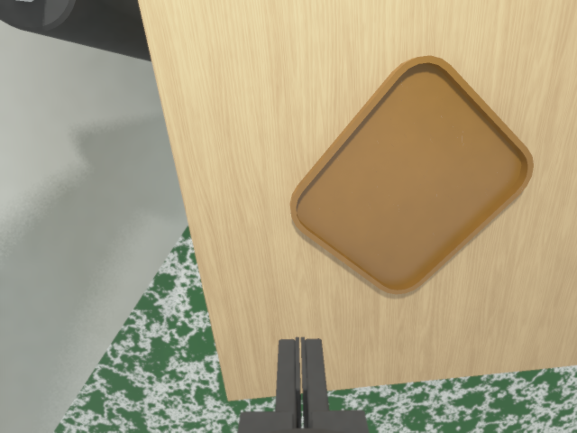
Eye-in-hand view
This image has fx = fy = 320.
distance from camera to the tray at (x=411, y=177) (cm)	35
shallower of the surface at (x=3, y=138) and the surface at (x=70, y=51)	surface at (x=3, y=138)
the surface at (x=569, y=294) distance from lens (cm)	42
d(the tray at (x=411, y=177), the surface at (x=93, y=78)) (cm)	67
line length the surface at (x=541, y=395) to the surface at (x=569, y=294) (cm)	197
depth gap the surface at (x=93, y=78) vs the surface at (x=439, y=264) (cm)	27
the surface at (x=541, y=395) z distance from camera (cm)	180
